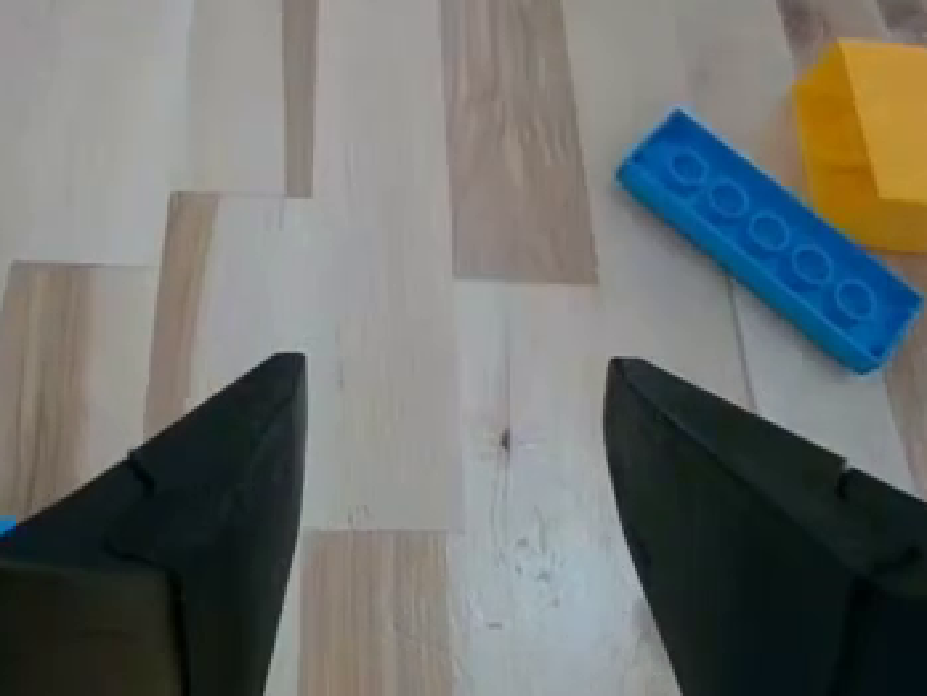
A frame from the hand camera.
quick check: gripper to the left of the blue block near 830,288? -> yes
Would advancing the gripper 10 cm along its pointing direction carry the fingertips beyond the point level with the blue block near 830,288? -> no
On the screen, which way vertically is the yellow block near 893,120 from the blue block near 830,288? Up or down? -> up
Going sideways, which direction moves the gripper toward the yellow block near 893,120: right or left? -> right
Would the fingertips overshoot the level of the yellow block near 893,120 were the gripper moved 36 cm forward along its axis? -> yes
